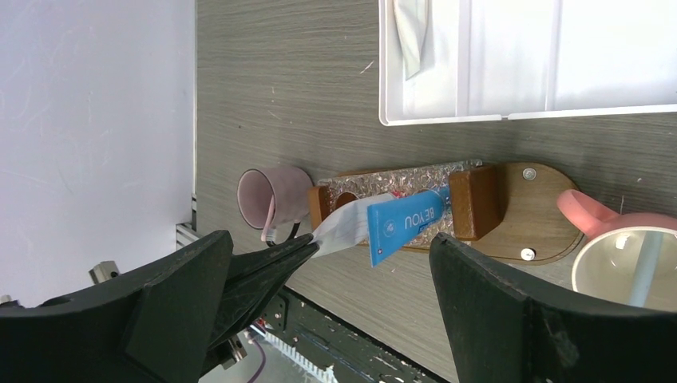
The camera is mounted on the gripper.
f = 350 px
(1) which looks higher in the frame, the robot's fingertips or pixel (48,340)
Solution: the robot's fingertips
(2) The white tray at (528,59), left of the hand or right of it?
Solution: right
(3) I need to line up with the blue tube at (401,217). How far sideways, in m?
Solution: right 0.056 m
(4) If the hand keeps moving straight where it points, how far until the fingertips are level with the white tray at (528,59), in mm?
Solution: roughly 229 mm
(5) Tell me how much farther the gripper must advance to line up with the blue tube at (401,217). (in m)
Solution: roughly 0.078 m
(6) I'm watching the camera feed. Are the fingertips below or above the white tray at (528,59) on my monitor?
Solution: below
